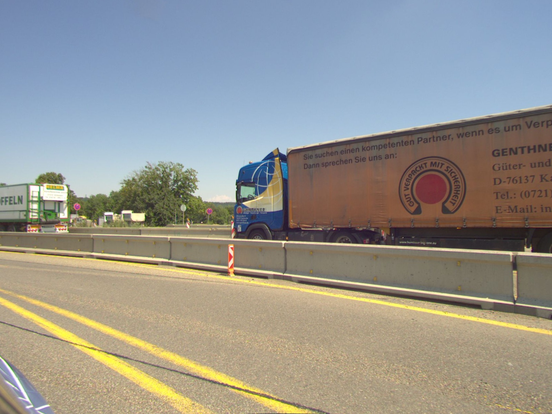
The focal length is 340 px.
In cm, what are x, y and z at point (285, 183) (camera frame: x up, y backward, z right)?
(85, -1276, 38)

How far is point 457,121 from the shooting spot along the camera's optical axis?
30.6 ft

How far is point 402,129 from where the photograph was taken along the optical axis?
404 inches

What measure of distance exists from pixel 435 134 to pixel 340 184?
3249mm

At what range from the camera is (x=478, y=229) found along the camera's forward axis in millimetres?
9450

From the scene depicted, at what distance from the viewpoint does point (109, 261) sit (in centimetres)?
1107

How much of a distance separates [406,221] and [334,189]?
2630 millimetres

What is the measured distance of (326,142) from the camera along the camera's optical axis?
11.8 metres

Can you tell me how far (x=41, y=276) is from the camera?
26.8 feet

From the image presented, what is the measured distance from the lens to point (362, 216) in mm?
10943

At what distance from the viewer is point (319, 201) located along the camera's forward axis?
11.9 meters

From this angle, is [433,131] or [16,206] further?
[16,206]

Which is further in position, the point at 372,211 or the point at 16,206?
the point at 16,206

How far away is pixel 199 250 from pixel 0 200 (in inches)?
862

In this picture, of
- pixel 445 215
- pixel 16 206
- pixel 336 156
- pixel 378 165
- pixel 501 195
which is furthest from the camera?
pixel 16 206

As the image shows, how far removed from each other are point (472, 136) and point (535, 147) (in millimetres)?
1449

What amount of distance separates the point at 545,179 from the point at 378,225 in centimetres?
432

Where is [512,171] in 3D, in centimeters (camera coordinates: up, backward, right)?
(87, -853, 602)

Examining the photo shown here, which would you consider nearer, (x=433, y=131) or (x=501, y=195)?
(x=501, y=195)

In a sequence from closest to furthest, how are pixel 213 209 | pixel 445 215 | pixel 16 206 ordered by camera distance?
1. pixel 445 215
2. pixel 16 206
3. pixel 213 209

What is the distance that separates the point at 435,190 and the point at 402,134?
75.6 inches

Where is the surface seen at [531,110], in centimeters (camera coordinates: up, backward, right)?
(233, -831, 634)

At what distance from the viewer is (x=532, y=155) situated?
27.1ft
